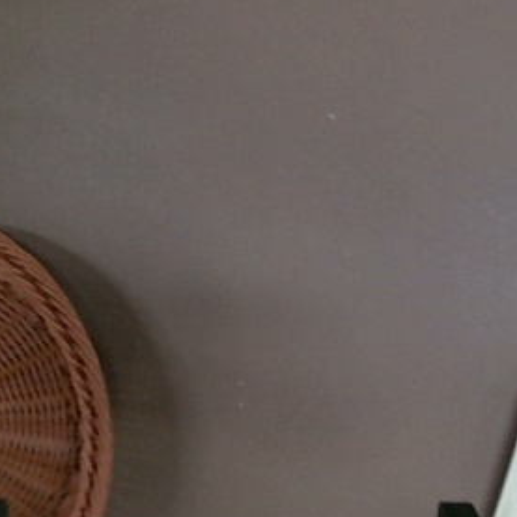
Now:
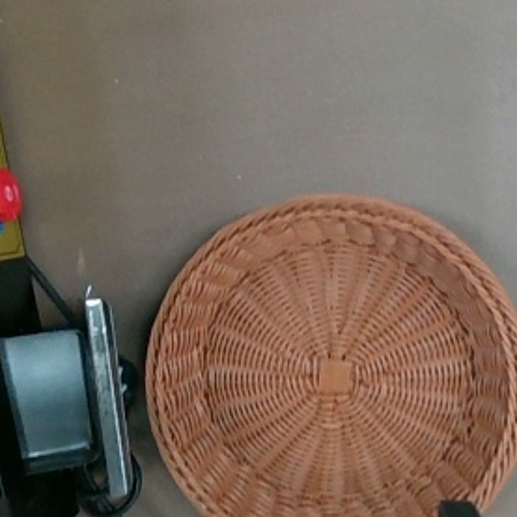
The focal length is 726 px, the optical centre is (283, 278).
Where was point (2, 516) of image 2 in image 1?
on the gripper
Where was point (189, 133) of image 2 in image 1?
out of view
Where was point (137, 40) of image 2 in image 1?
out of view
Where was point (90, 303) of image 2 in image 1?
out of view
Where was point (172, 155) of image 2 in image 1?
out of view
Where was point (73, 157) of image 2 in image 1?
out of view
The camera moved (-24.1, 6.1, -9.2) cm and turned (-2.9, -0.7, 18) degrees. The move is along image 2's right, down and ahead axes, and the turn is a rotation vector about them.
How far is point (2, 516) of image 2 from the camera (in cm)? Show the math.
In image 1: it moves with the camera, so can't triangulate
Depth by eye ≈ 14.3 cm
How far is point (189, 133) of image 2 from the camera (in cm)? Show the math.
In image 1: out of view, so can't triangulate
Depth by eye ≈ 59.3 cm
